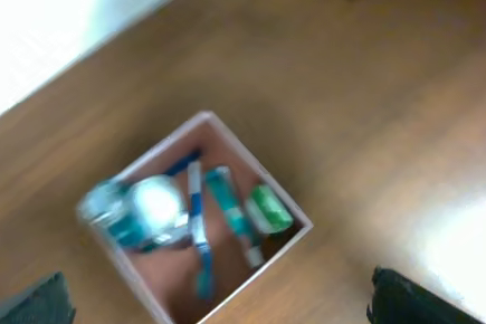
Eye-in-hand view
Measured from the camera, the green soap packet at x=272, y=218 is 42.2 centimetres away.
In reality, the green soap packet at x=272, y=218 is 5.7 centimetres wide.
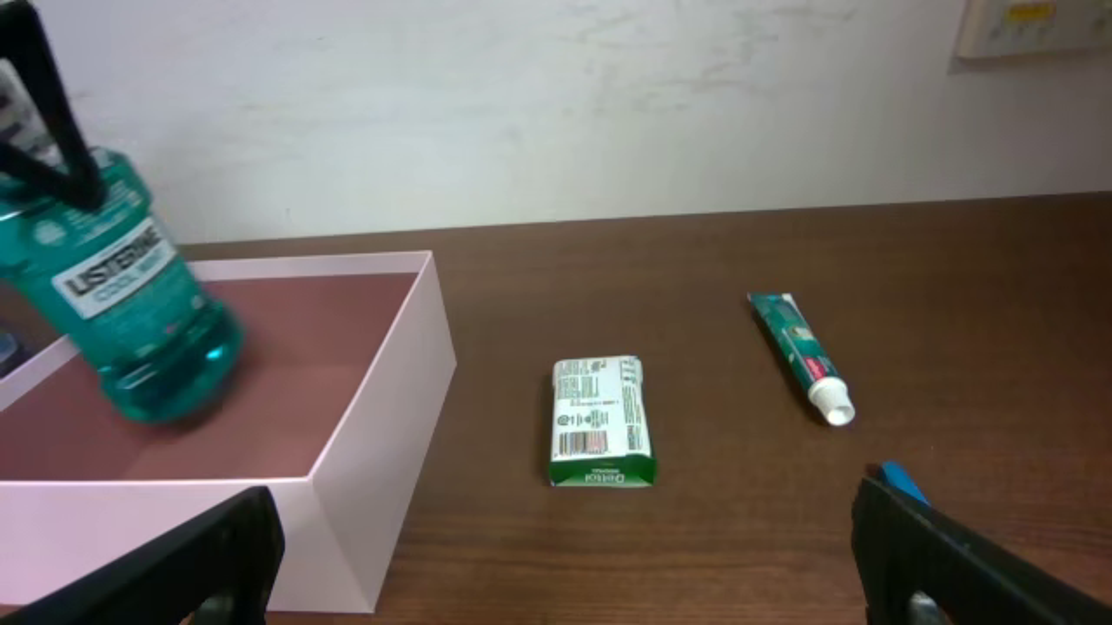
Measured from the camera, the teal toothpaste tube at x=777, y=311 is 41.1 centimetres away.
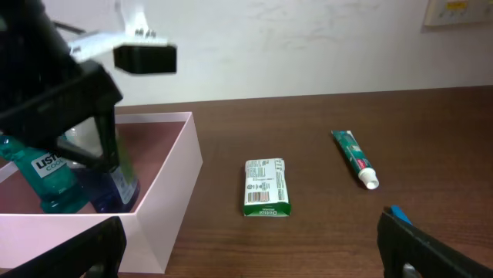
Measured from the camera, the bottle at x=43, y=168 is 29.9 centimetres away.
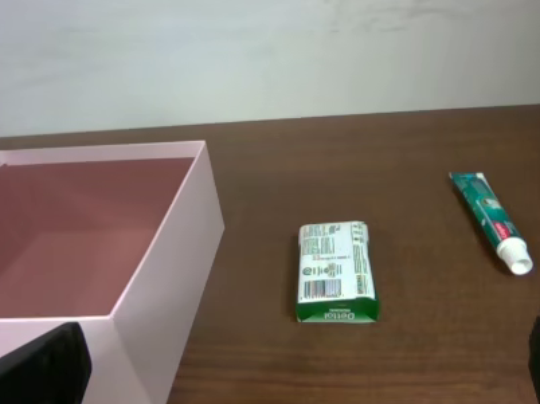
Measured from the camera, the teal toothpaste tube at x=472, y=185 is 41.2 centimetres away.
